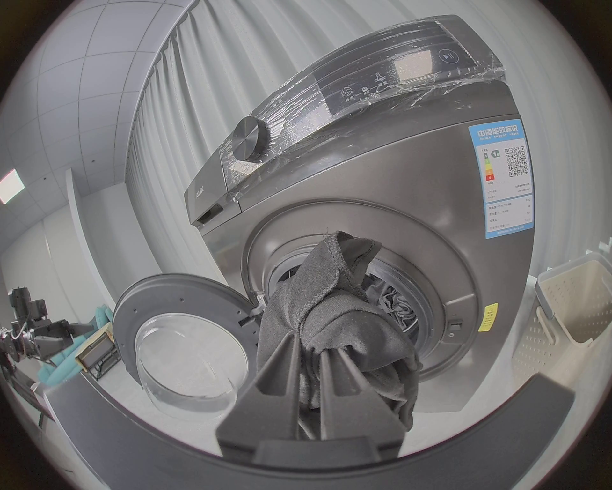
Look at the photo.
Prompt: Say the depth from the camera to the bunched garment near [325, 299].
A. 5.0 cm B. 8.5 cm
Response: B

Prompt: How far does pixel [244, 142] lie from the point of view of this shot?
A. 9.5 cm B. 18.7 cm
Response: B

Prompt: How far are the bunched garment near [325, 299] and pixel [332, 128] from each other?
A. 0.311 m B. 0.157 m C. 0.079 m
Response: B

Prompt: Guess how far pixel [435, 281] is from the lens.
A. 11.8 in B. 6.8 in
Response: B

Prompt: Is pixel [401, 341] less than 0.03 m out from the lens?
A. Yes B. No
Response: B

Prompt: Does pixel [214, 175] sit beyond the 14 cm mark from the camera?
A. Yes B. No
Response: A

